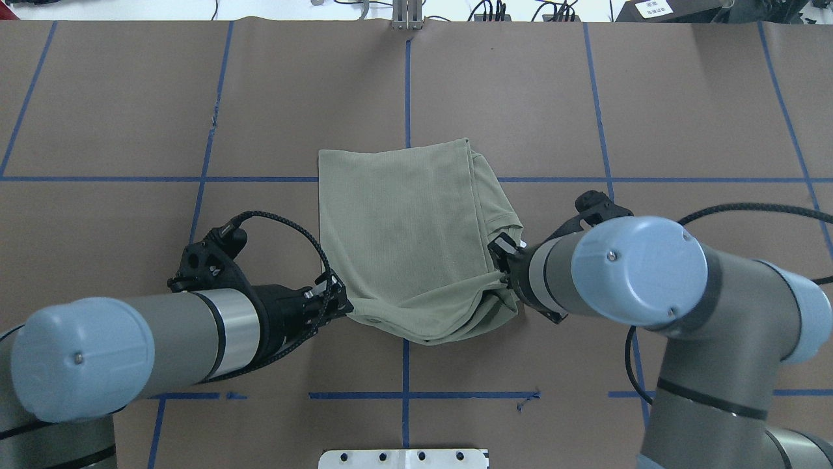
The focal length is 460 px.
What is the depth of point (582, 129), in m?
0.94
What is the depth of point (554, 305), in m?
0.42
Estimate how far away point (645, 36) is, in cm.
102.7
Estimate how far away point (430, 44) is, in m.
1.02
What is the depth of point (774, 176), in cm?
90.6
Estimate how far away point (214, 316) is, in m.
0.36
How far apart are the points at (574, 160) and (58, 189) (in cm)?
101.7
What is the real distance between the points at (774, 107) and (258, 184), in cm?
109.4
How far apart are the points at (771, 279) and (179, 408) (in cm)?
80.6
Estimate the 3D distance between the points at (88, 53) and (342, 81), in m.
0.56
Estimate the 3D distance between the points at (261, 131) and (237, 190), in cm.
13.6
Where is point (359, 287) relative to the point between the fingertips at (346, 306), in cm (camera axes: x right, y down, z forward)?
-1.2, 0.1, 21.9
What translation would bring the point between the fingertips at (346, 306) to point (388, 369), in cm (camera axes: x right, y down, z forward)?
4.2, 13.5, 18.6
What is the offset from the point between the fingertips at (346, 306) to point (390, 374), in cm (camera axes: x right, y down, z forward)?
4.6, 14.4, 18.3
